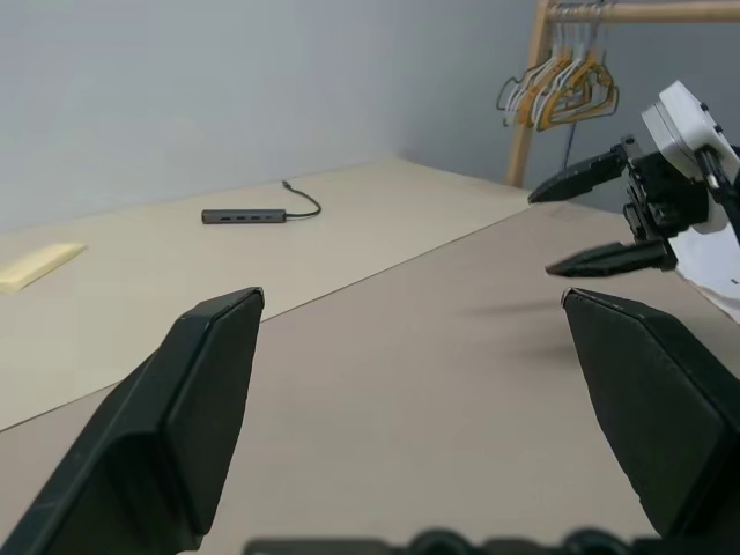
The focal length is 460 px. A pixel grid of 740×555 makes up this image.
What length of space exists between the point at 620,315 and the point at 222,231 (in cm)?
56.6

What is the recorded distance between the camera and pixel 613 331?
3.38 inches

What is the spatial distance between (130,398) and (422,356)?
0.30m

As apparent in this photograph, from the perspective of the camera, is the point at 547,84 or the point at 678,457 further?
the point at 547,84

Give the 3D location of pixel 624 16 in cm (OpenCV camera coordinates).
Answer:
(39.8, -41.2, 70.0)

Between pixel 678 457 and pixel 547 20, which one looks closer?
pixel 678 457

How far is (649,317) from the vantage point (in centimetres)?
7.9

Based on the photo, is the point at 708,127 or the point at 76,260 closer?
the point at 708,127

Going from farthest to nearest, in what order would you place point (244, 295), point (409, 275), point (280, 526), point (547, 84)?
1. point (547, 84)
2. point (409, 275)
3. point (280, 526)
4. point (244, 295)

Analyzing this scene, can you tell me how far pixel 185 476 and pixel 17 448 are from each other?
0.28 meters

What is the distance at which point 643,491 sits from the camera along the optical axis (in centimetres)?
7.6

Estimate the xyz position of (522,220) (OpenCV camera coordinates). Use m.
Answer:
(0.236, -0.092, 0.705)

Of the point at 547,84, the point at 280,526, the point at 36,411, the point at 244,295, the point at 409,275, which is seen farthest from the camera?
the point at 547,84

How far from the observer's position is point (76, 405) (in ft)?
0.96

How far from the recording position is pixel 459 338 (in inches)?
14.99

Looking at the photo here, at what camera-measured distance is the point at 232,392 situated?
0.266 feet

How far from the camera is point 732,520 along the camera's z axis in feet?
0.20

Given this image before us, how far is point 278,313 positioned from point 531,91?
571 mm

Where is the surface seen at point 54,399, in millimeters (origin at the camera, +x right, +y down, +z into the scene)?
(-210, 80, 299)

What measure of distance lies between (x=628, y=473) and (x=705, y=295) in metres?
0.48

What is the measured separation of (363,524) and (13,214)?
55.2 cm

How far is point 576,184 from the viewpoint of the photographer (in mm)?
344

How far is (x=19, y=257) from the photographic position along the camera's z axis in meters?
0.49
